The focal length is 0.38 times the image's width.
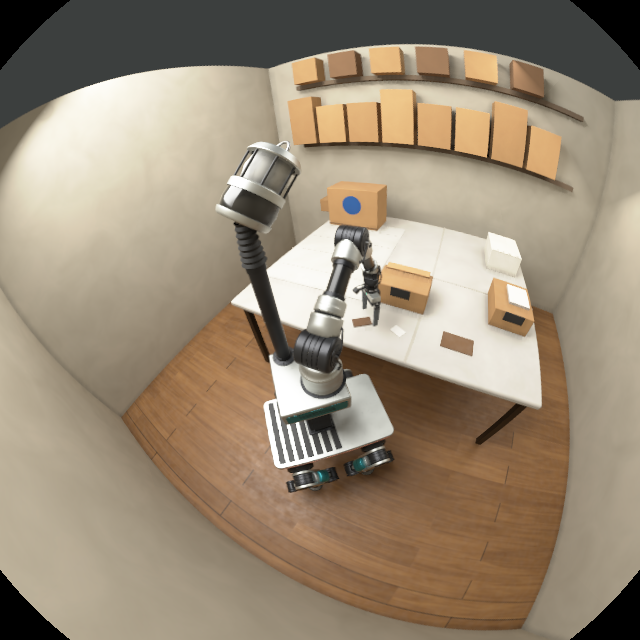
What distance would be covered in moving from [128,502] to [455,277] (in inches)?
88.73

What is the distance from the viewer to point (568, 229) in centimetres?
141.9

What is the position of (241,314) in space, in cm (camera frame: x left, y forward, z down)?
(84.5, 254.4, -5.9)

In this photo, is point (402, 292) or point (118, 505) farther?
point (402, 292)

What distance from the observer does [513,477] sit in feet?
3.477

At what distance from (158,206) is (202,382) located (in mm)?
1575

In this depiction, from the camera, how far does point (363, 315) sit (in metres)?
1.320

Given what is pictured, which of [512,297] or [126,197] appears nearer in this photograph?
[512,297]

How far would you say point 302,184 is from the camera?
9.144ft

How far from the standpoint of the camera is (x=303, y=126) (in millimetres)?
2038

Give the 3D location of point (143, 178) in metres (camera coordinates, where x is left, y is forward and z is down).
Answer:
(1.399, 1.353, -1.122)

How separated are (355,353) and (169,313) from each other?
1760 millimetres

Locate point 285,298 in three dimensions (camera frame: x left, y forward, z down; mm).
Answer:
(213, 1494, -132)

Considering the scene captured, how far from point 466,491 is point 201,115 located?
3.625 metres

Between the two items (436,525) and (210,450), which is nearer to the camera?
(436,525)

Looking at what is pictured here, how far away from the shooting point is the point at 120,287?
1502 millimetres

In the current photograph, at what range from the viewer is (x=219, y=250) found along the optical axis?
2.349m

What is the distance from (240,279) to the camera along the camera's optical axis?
2.762 meters

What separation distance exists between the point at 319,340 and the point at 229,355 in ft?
5.655

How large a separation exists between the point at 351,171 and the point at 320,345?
8.097 ft

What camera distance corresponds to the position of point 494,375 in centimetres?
94.0

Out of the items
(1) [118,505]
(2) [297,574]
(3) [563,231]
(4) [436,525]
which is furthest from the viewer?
(3) [563,231]

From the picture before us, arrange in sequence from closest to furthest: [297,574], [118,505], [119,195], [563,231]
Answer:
[118,505] < [297,574] < [119,195] < [563,231]
